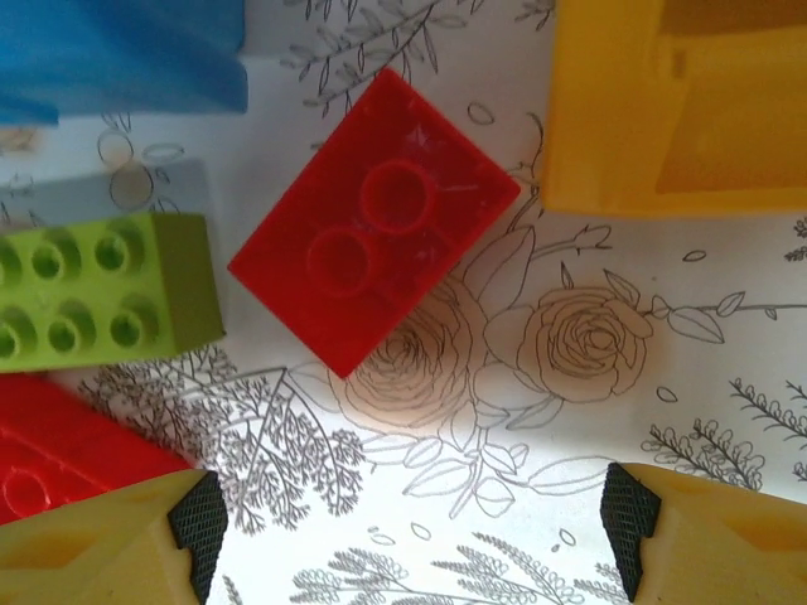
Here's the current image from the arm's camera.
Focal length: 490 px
**Question:** Placing a thin print of this photo face up on a lightbox and looking down, which side would the yellow bin @ 681,102 appear on: left or right?
Options: right | left
**Answer:** right

**Question:** Does the left half of the photo contain less or more of the blue bin @ 120,52 than the right half?
Options: less | more
**Answer:** more

